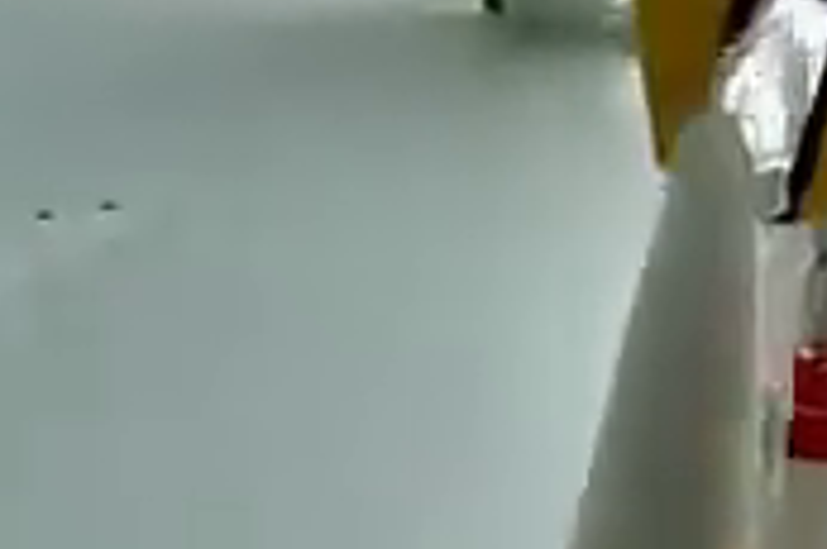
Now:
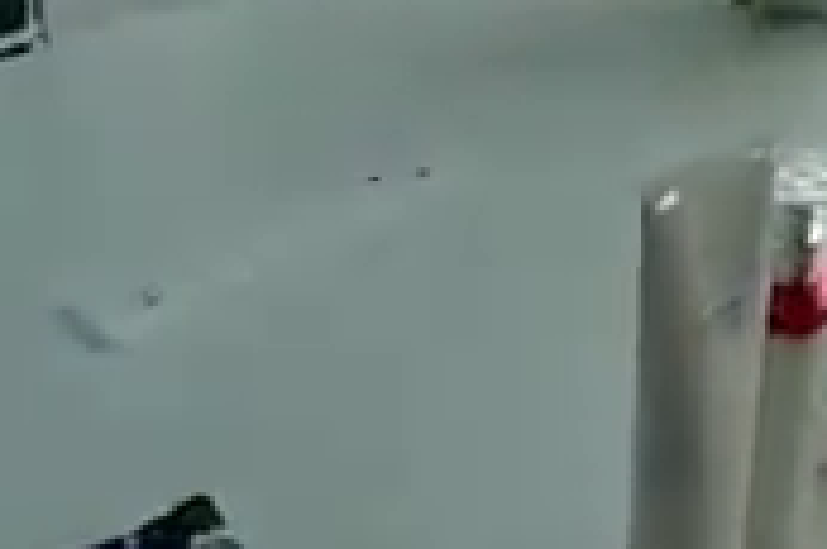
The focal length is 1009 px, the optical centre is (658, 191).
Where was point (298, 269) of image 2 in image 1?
out of view
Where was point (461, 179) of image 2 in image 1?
[156, 215]
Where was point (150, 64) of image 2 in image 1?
out of view
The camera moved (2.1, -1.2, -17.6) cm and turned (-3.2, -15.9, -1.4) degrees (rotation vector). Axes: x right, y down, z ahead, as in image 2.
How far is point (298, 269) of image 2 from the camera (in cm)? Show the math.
Same point in image 1: out of view, so can't triangulate
Depth: about 55.8 cm
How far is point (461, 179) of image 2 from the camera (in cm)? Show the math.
Same point in image 1: (156, 215)
Lens distortion: too large to triangulate
Depth: about 68.6 cm
